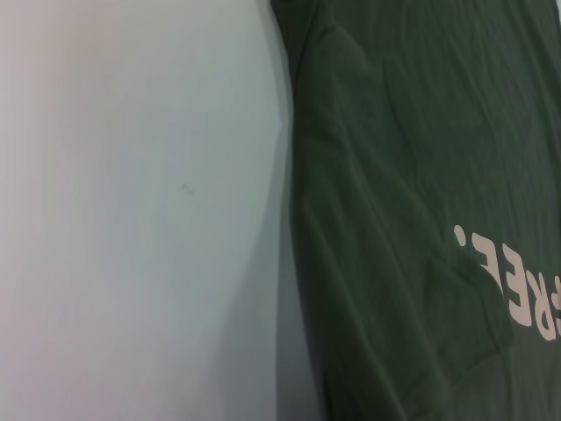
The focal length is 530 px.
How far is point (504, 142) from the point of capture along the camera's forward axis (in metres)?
0.41

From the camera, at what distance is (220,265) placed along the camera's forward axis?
19.0 centimetres

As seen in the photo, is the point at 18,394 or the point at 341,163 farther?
the point at 341,163

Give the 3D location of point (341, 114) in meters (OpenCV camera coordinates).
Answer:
(0.028, -0.045, 0.249)

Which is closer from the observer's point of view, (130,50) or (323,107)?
(130,50)

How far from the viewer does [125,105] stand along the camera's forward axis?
180 millimetres

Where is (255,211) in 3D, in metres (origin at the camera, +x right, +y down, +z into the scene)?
(-0.010, 0.000, 0.210)

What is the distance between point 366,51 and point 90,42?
0.539 feet

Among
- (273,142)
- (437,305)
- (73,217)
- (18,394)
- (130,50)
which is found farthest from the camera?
(437,305)

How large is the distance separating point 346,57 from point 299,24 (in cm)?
3.0

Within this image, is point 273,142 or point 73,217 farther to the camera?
point 273,142

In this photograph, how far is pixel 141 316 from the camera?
0.16 metres

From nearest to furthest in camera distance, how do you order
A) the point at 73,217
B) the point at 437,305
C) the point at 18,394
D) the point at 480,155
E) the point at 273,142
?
1. the point at 18,394
2. the point at 73,217
3. the point at 273,142
4. the point at 437,305
5. the point at 480,155

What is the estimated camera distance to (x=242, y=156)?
0.21m

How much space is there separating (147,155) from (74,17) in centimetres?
4.9

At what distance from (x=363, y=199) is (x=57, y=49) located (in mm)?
139

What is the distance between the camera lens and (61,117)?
0.16m

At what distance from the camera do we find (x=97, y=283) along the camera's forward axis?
0.16 meters

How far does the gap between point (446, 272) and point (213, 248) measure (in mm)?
150

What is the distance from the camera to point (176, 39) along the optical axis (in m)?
0.20

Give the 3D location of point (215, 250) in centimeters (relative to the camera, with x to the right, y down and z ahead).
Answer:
(-2.3, 1.4, 19.1)

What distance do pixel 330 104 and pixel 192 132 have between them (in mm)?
75

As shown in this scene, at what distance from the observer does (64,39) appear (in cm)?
17.0
